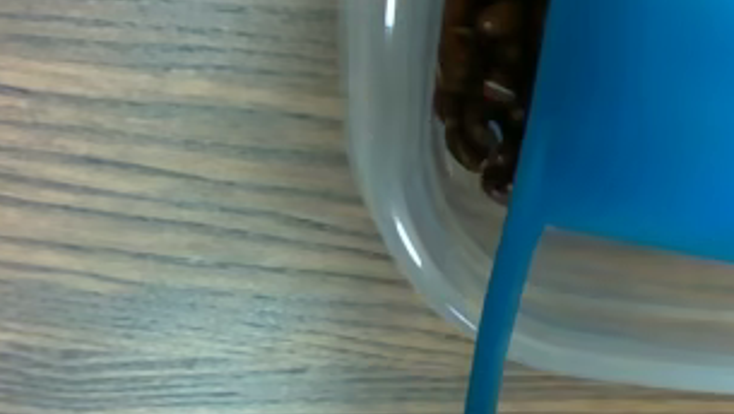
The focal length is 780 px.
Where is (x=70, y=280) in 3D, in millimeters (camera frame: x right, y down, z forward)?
(-69, 18, 195)

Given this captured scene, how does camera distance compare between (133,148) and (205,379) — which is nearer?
(133,148)

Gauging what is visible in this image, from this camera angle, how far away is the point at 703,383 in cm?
20.6

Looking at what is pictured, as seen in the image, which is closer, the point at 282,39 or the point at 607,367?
the point at 282,39

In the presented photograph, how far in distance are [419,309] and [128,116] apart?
0.266 ft

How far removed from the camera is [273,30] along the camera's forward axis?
0.557ft

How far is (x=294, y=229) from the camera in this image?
189 mm

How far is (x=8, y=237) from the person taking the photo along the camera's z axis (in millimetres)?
190

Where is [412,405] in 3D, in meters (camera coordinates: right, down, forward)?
(0.013, 0.054, 0.210)

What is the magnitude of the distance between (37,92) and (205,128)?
1.36 inches

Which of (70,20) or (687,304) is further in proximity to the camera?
(687,304)

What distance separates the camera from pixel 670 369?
204mm

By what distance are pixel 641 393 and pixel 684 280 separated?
37 millimetres

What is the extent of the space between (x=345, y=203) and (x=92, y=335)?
0.236 ft

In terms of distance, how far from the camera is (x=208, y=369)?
205 millimetres

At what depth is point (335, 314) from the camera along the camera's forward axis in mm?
198

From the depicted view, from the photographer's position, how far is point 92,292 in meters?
0.196

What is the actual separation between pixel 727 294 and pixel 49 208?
0.168 meters

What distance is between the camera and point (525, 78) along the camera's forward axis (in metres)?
0.127

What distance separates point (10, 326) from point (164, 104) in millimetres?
70

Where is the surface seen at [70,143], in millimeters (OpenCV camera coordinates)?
(-63, -13, 181)
